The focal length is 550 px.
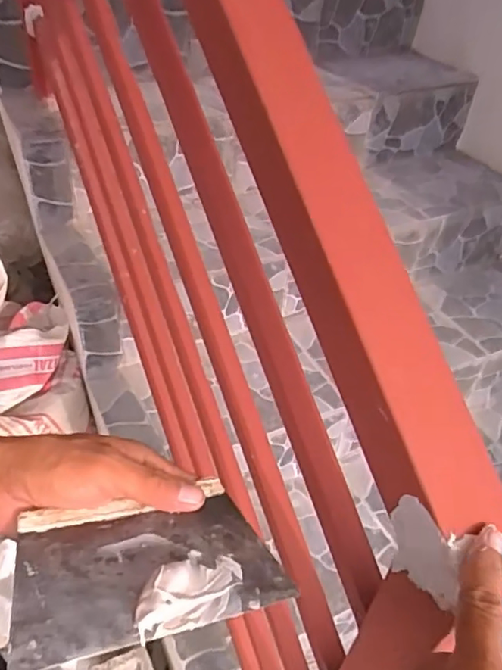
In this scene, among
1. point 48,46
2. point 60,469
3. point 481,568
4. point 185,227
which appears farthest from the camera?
point 48,46

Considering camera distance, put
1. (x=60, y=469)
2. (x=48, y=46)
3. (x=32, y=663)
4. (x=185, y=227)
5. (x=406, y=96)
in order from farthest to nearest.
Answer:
(x=406, y=96) > (x=48, y=46) > (x=185, y=227) > (x=60, y=469) > (x=32, y=663)

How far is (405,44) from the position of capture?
179.1cm

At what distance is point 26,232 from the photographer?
1346 millimetres

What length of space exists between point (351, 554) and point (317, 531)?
0.75 m

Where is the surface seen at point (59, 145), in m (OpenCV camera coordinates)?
(-0.376, -0.371, 1.076)

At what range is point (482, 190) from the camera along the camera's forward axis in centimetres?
149.2

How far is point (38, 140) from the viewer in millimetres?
1069

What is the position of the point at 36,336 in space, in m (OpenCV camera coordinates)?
(-0.425, 0.003, 1.083)

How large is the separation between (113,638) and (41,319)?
1.00 meters

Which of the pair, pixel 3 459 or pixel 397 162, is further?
pixel 397 162

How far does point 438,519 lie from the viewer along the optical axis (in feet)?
0.96

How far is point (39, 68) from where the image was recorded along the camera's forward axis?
3.604 feet

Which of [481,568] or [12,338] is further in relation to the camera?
[12,338]

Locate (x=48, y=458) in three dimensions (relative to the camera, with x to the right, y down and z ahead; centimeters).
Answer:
(-11.2, 6.9, 30.3)

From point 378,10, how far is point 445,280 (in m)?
0.81

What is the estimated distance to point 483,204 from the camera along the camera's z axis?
1477 mm

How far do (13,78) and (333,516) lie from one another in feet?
3.77

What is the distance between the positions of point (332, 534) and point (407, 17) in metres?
1.74

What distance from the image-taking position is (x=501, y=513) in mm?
296

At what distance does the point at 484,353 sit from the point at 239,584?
1.12 meters

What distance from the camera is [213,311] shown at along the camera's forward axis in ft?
2.05
